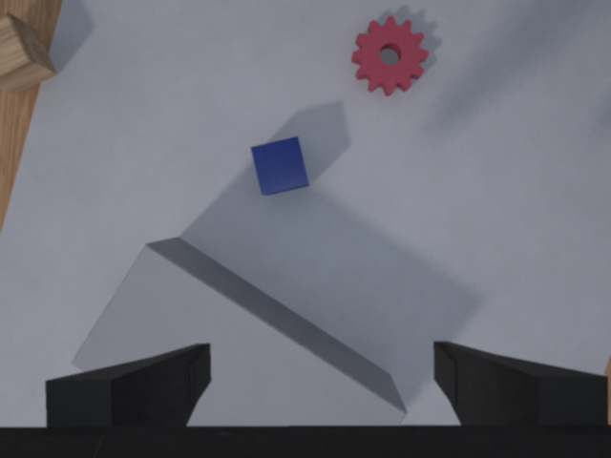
### Is my hand nearer to the box located at <247, 346> or to the block located at <280, 166>?
box

### sideways and vertical correction to aim the gripper at the cube located at <22, 55>? I need it in cm. Number only. Count left and up as positive.
15.1, 13.2

### What distance lies between pixel <264, 87> and the tips of the gripper? I need it in cm. Number only.
16.3

### quick one: wrist camera frame, up or down for the fingers to point at the gear
up

